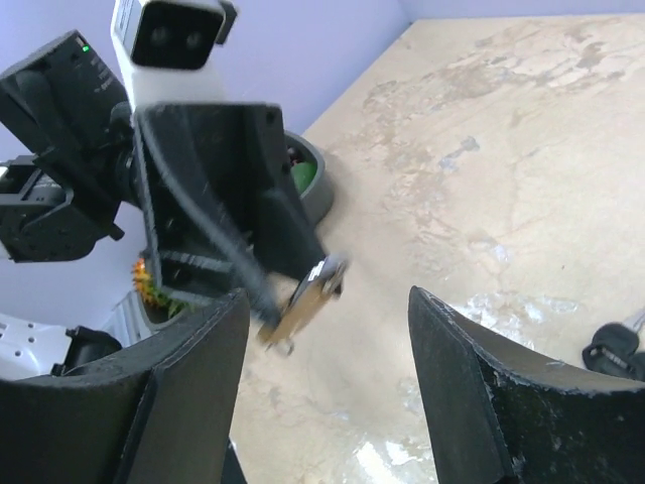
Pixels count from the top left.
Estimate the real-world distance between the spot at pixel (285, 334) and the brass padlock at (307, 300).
~0.8 inches
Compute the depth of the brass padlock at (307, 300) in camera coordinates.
~7.8 inches
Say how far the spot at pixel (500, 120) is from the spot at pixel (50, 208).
~19.1 inches
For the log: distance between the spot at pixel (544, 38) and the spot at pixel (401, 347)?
~18.7 inches
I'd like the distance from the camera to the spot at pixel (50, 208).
~10.8 inches
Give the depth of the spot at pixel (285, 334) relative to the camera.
~8.0 inches
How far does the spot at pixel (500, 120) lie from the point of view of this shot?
~19.6 inches
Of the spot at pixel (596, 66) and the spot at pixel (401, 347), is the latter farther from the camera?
No
